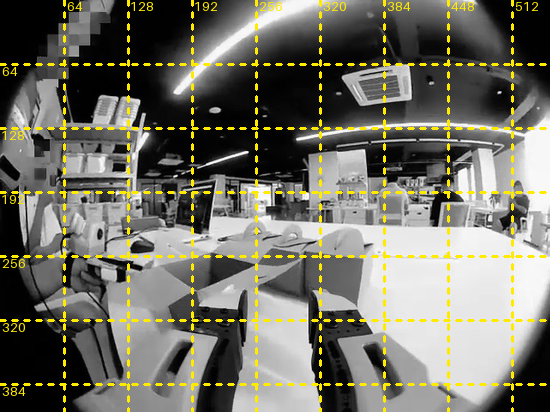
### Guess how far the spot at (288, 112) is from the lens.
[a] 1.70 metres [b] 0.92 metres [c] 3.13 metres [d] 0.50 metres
[c]

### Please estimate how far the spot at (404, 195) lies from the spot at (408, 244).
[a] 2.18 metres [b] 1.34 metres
[a]

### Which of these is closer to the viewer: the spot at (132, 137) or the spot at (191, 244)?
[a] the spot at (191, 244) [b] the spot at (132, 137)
[a]

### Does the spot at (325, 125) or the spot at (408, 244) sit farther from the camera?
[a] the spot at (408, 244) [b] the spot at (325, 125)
[b]

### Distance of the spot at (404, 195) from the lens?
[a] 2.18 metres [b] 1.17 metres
[a]

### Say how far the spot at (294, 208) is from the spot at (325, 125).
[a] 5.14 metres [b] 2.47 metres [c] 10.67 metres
[b]

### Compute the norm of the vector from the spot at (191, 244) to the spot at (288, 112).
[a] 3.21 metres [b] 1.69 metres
[a]

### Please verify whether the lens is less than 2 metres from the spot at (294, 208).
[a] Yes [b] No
[b]

